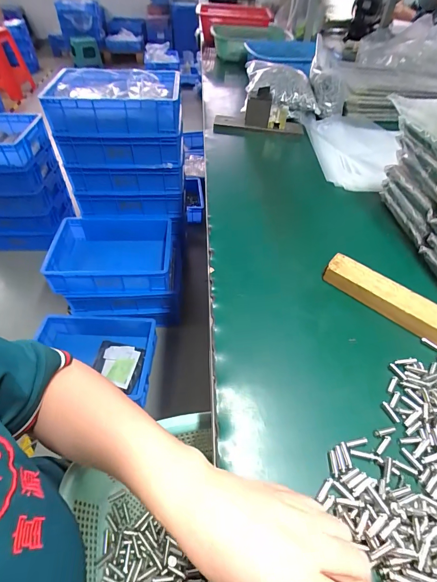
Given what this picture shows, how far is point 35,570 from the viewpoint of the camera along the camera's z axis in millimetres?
171

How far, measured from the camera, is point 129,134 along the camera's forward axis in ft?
3.28

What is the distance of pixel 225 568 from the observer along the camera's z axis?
0.622ft

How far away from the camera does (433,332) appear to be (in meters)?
0.36

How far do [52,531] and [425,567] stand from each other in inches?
10.05

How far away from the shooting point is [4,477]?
0.18m

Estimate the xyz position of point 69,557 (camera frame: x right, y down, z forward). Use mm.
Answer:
(-90, 161, 190)

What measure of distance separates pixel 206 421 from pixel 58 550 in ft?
0.63

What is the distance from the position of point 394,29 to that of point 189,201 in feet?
3.77

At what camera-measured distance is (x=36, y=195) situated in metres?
1.27

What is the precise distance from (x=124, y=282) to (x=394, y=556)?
0.97 metres

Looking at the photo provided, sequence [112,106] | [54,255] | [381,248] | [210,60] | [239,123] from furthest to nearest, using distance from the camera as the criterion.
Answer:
[210,60], [54,255], [112,106], [239,123], [381,248]

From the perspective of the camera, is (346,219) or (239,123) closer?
(346,219)

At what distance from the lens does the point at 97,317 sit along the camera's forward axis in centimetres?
117.6

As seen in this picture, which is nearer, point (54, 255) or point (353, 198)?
point (353, 198)

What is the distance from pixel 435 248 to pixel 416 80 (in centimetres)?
66.4

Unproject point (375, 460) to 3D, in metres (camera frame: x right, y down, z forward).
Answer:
(0.139, 0.150, 0.279)

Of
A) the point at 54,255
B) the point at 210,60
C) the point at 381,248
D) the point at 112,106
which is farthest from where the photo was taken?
the point at 210,60

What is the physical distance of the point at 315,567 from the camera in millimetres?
189

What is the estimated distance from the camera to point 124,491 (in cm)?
37.6

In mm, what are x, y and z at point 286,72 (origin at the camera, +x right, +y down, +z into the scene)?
(159, -509, 734)

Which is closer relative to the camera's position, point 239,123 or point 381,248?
point 381,248

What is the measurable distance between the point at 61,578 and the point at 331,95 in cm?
89.3
